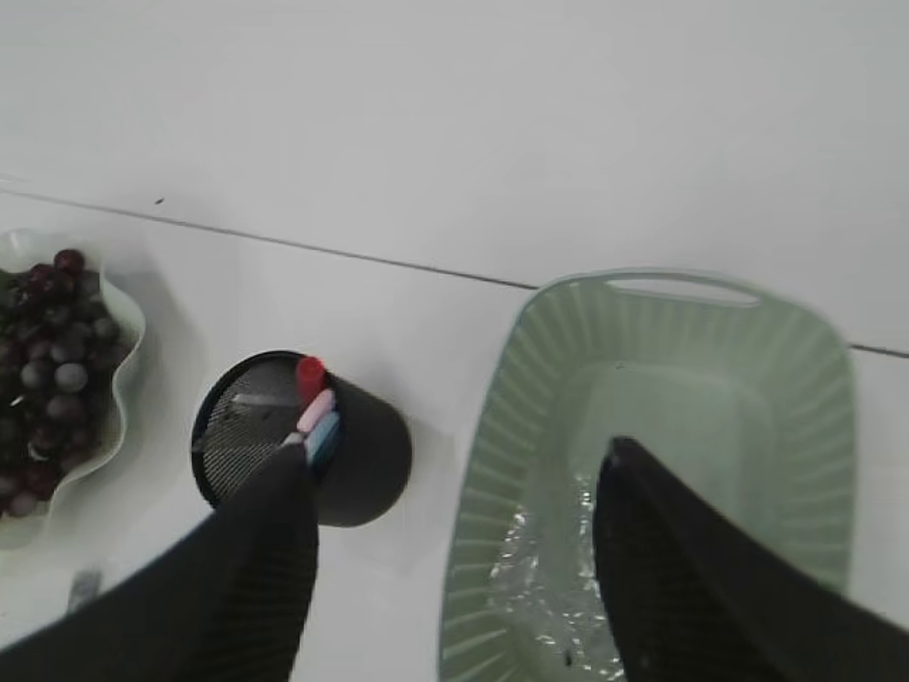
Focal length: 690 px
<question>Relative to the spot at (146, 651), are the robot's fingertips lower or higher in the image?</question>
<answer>higher</answer>
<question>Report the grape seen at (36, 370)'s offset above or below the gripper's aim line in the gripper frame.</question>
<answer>down 0.136 meters</answer>
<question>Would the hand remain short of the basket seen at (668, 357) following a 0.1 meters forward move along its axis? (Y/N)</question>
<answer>Y</answer>
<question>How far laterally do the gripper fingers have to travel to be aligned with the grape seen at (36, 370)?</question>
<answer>left 0.249 meters</answer>
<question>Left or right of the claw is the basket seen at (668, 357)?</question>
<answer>right</answer>
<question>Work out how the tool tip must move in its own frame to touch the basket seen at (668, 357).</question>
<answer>right 0.125 meters, down 0.109 meters and forward 0.240 meters</answer>
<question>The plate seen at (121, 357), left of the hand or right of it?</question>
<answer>left</answer>
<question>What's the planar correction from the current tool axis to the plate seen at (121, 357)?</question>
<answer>left 0.215 meters and down 0.147 meters</answer>
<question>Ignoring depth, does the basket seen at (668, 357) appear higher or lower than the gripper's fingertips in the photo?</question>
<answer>higher</answer>
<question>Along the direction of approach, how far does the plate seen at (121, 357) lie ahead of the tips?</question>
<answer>0.322 meters</answer>
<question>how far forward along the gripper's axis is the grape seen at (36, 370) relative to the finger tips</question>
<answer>0.285 meters</answer>
